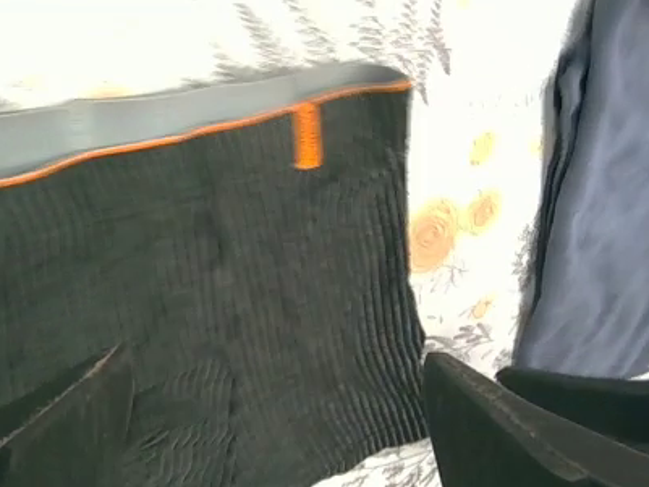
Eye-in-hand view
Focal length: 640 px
How far ahead of the fingertips is the fabric located at (641,86), measured along the gripper's pointing direction?
(a) 25cm
(b) 75cm
(c) 43cm
(d) 130cm
Answer:
(a) 25cm
How far left/right must the TCP travel to sit in line with the fabric located at (641,86)?
(a) 21cm to the right
(b) 21cm to the left
Answer:
(a) 21cm to the right
